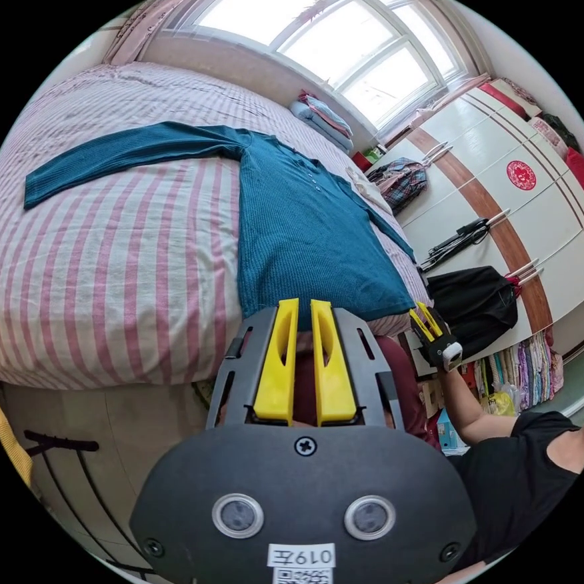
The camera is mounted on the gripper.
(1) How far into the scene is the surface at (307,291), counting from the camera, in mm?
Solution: 371 mm
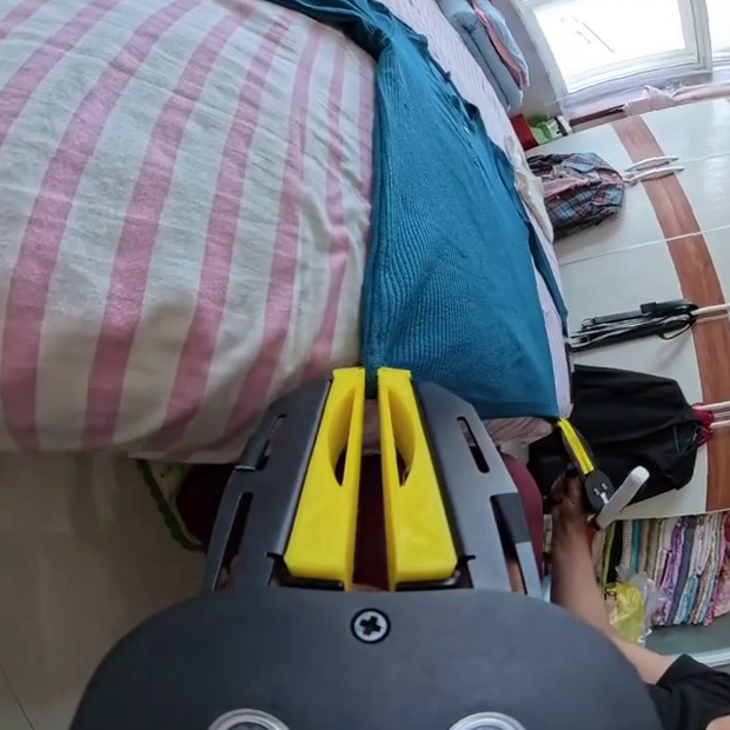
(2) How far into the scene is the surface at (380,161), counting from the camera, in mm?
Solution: 300 mm
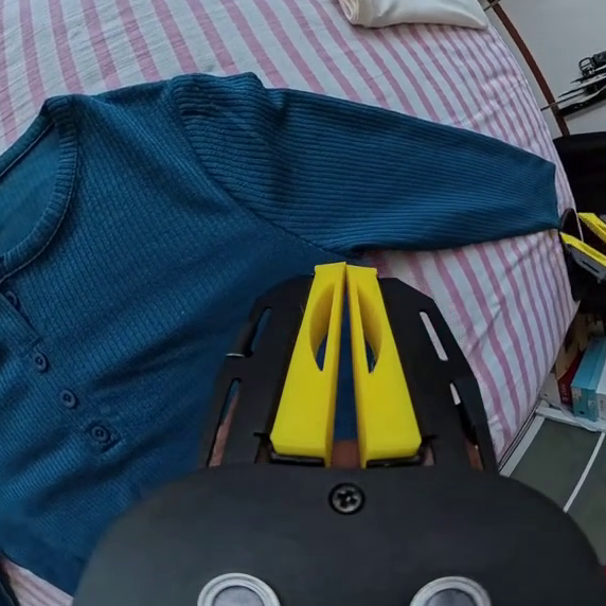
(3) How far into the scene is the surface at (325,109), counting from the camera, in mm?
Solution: 325 mm
